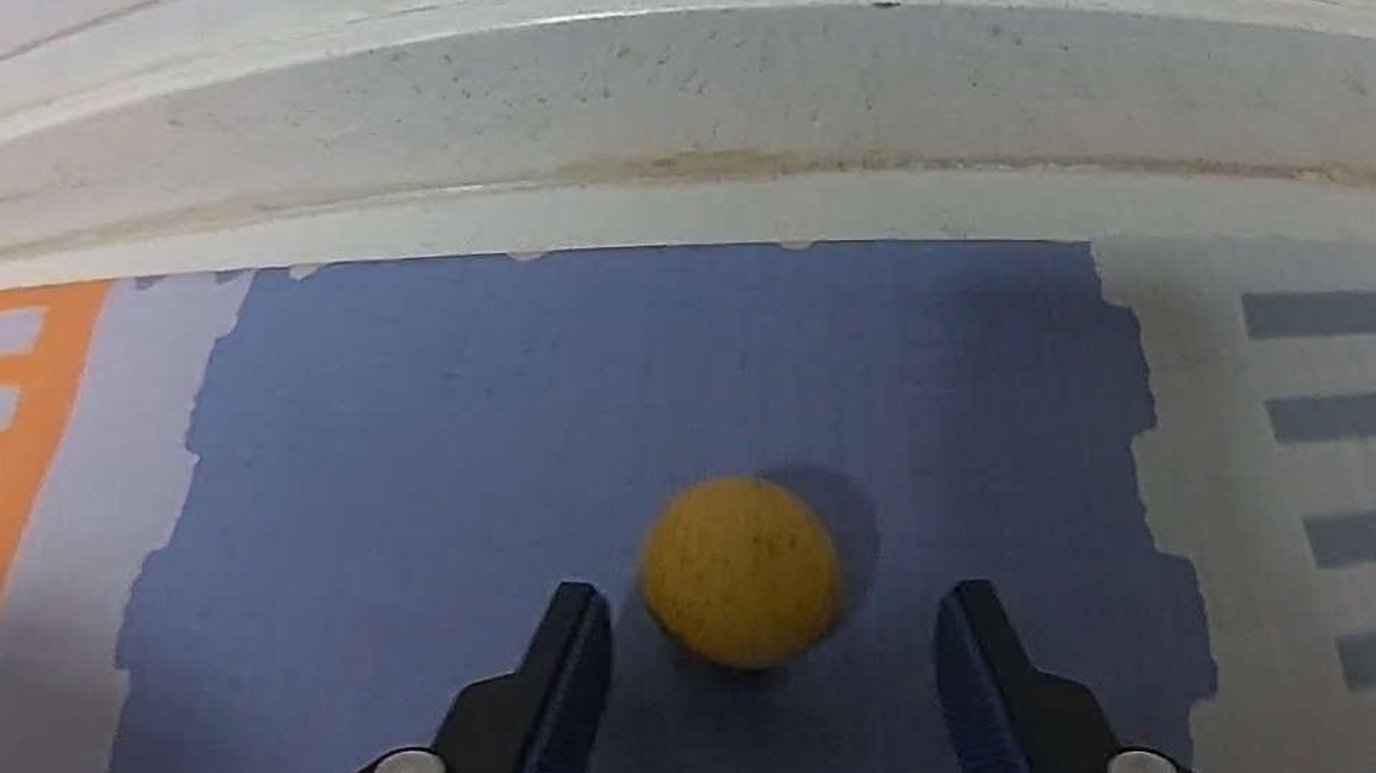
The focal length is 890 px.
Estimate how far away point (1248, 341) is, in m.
0.162
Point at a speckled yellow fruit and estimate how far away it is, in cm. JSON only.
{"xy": [739, 572], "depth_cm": 11.6}
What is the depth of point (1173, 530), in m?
0.140
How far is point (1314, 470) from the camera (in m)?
0.144
